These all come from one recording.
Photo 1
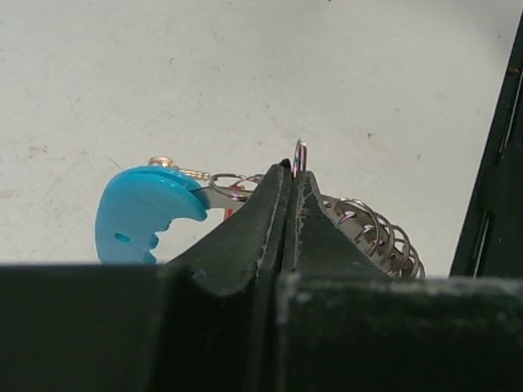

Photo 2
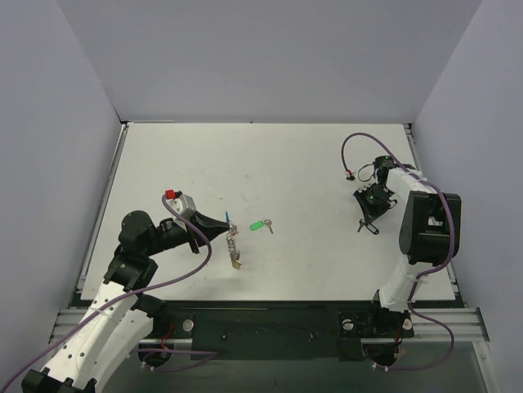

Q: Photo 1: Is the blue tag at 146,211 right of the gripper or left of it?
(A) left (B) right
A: (A)
